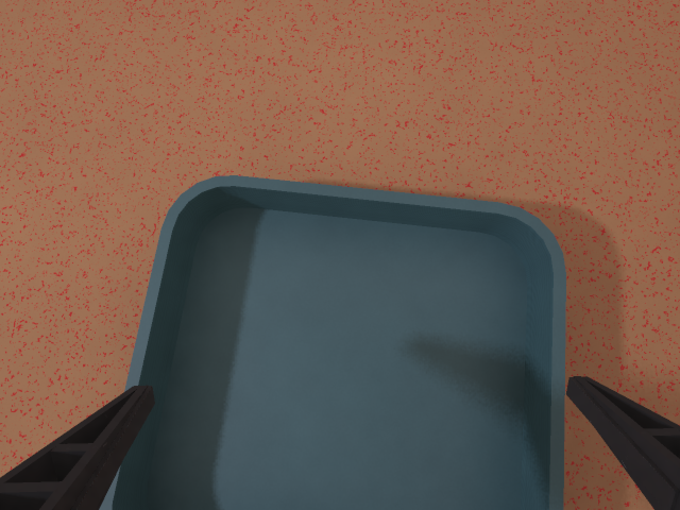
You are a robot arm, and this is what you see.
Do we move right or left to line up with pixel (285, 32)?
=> My answer: left.
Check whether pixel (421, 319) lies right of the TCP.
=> yep
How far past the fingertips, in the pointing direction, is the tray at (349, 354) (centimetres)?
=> Close to 5.6 centimetres.
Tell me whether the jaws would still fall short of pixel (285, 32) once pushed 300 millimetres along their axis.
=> nope
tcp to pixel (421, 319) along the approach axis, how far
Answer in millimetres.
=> Pixel (421, 319) is 61 millimetres ahead.
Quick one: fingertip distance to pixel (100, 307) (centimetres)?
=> roughly 13.0 centimetres
